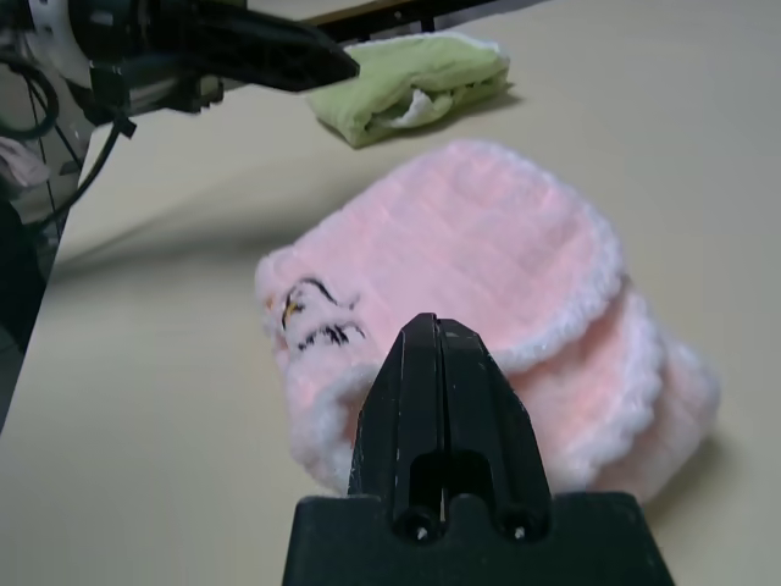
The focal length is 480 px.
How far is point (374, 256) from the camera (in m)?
0.161
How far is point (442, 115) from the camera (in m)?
0.414
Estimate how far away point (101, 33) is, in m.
0.215
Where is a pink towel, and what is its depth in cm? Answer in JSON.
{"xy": [470, 237], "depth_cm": 15.2}
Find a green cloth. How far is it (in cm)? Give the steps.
Location: (424, 76)
Edge pixels: (314, 111), (496, 47)
Size in pixels = √((496 - 314)² + (111 - 47)²) = 193 px
Actual size ≈ 16.8 cm
Depth = focal length · actual size / size in pixels = 480 · 16.8 / 193 = 41.8 cm
